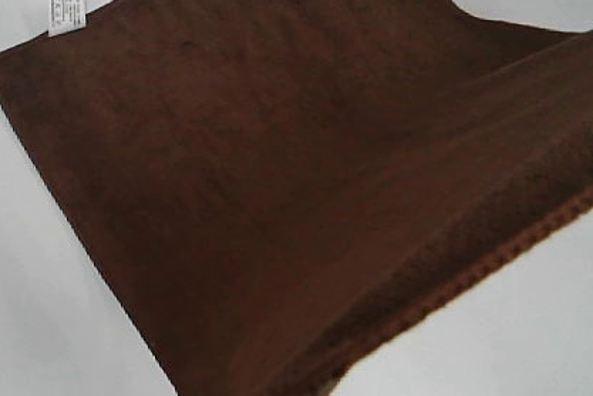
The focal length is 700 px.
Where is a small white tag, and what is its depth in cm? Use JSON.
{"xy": [63, 12], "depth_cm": 51.7}
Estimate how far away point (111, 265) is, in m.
0.47
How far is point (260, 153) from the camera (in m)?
0.49
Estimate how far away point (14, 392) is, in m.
0.45
